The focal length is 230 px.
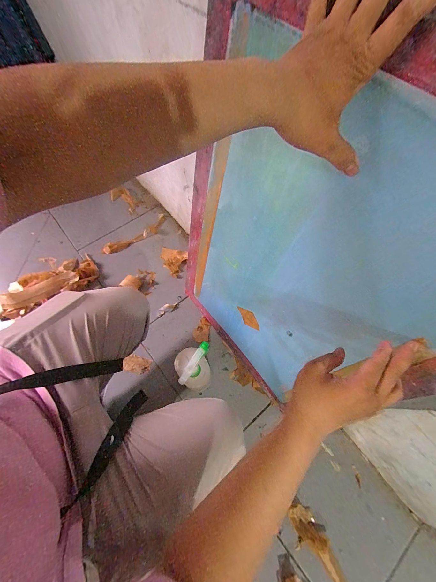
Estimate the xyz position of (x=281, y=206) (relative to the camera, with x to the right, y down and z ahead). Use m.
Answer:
(0.086, -0.115, 0.320)

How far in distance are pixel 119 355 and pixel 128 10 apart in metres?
0.702

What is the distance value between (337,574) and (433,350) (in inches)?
23.77

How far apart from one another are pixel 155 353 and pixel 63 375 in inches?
13.80

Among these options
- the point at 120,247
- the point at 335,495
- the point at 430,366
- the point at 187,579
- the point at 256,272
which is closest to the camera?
the point at 187,579

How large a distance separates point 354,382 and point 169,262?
70.7cm

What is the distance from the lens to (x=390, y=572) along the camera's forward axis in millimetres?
508

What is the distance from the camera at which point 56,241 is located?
0.852 metres

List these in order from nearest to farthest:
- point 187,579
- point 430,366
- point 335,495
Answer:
point 187,579, point 430,366, point 335,495

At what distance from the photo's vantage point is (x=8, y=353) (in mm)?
366

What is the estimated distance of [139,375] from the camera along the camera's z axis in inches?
26.60

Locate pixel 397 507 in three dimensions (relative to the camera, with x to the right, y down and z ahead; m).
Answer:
(0.427, 0.513, 0.558)

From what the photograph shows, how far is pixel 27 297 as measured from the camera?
0.687 meters

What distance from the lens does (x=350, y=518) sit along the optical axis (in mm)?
552

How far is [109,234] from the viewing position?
887mm

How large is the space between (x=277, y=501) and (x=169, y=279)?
2.201ft

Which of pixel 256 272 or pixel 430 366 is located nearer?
pixel 430 366

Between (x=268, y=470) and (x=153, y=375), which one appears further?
(x=153, y=375)

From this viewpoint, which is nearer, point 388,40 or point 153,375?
point 388,40

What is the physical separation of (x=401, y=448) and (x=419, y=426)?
130 millimetres

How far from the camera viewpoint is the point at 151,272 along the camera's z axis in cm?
82.3

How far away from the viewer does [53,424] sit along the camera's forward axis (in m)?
0.331

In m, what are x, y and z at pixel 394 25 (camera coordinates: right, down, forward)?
(0.120, -0.180, 0.160)
